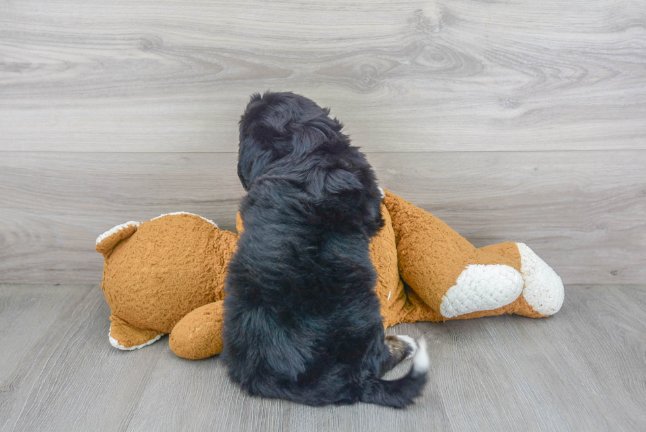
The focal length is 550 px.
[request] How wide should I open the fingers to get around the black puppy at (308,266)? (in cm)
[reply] 12.7 cm
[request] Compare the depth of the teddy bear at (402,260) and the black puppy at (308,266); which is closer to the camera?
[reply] the black puppy
